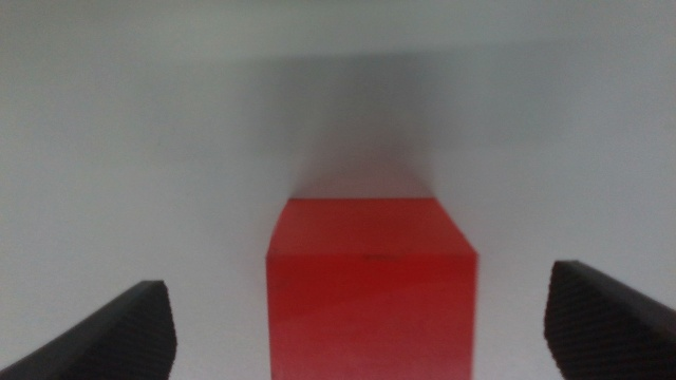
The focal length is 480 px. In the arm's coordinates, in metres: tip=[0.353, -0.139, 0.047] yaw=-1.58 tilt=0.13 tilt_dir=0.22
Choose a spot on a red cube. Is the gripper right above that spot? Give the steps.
Red cube: at (369, 285)
Where the gripper would land: (358, 307)
Offset right in the image ~ 0.002 m
Offset up in the image ~ 0.010 m
Image right, in the arm's axes = (cos(yaw), sin(yaw)) = (cos(-1.58), sin(-1.58)) = (-0.009, -1.000)
Image up, in the arm's axes = (-sin(yaw), cos(yaw)) = (1.000, -0.009)
Move = offset right * image right + offset up * image up = 0.002 * (-0.009, -1.000) + 0.010 * (1.000, -0.009) = (0.010, -0.002) m
Goal = tip + move = (0.353, -0.139) + (0.010, -0.002) = (0.363, -0.141) m
Length of the move = sqrt(0.010**2 + (-0.002)**2) = 0.010 m
Lined up (within 0.02 m)? 0.010 < 0.02, so yes
